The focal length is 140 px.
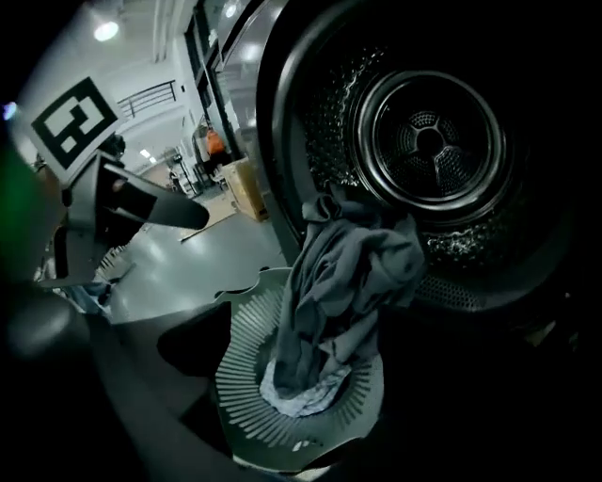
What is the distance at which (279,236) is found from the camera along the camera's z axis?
14.43 inches

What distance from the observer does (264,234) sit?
3.190 feet

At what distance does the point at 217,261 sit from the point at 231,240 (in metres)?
0.208

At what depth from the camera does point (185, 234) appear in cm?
127.1

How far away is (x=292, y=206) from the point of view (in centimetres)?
26.4

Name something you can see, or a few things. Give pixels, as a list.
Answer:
- drum (434, 140)

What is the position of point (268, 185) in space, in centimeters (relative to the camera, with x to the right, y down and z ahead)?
(-6.3, -10.1, 26.0)

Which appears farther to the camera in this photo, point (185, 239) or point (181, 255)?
point (185, 239)

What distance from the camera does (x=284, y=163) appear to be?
209mm

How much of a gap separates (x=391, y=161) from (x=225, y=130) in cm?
299.8

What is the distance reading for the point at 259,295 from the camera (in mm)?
342

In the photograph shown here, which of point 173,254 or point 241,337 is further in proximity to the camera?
point 173,254

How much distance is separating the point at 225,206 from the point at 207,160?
1.797m

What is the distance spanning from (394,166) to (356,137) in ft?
0.601

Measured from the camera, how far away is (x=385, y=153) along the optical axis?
45.0 centimetres

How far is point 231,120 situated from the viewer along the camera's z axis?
193.1 cm

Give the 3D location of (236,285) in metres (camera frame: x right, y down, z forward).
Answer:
(-0.332, 0.244, 0.674)
